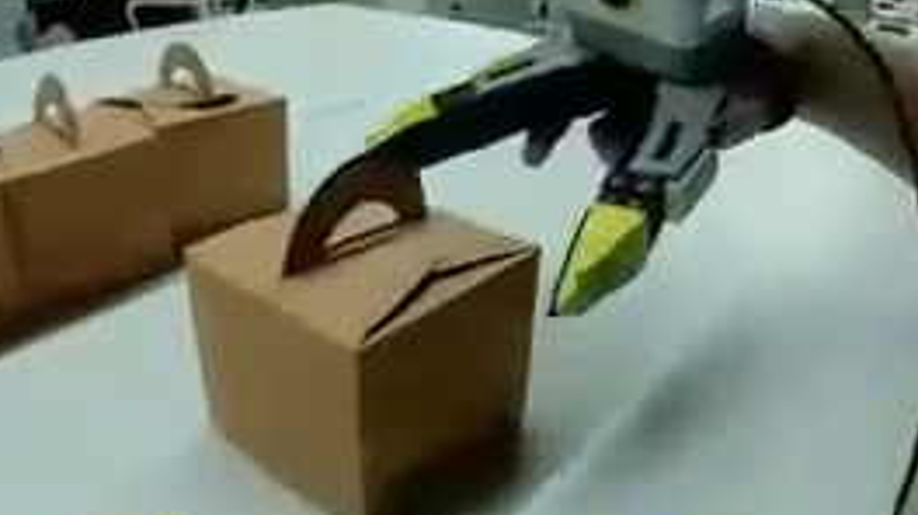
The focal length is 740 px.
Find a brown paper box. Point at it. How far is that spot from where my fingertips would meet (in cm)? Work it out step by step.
Where the fingertips would meet: at (405, 490), depth ≈ 12.4 cm
Brown paper box: at (370, 367), depth ≈ 20.9 cm
Ahead = object depth - fingertip depth = 20.9 - 12.4 = 8.5 cm
Right of the fingertips ≈ -1.2 cm
Down from the fingertips ≈ -0.4 cm
Straight-line distance = √(ahead² + right² + down²) = √(8.5² + (-1.2)² + (-0.4)²) = 8.6 cm
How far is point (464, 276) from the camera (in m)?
0.25
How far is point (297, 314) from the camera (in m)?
0.22
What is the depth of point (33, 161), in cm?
34.2
